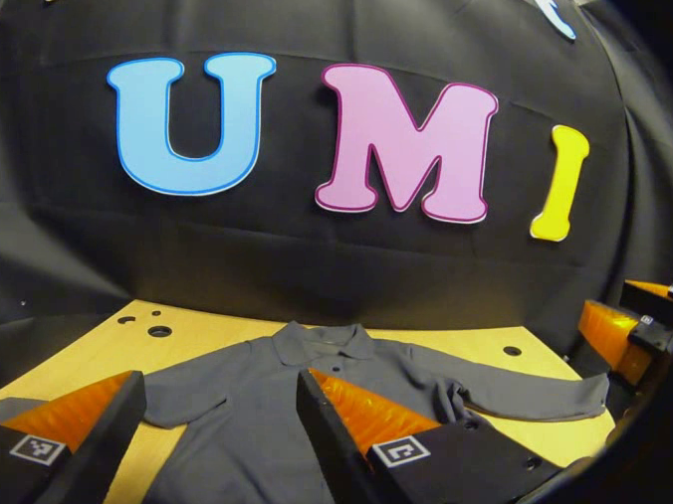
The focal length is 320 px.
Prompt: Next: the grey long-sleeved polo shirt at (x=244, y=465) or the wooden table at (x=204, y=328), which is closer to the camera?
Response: The grey long-sleeved polo shirt.

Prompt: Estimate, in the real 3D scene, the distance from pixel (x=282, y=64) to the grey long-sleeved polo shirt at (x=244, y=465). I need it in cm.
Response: 70.4cm.

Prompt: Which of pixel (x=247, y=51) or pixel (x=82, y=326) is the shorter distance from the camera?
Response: Pixel (x=247, y=51).

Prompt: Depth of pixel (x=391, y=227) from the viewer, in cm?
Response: 62.6cm.

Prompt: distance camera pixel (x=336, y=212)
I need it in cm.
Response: 60.3cm.

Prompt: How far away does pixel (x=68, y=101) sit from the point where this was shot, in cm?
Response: 42.4cm.

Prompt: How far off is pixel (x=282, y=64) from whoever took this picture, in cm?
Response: 47.9cm.

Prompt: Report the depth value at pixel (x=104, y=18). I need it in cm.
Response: 36.3cm.

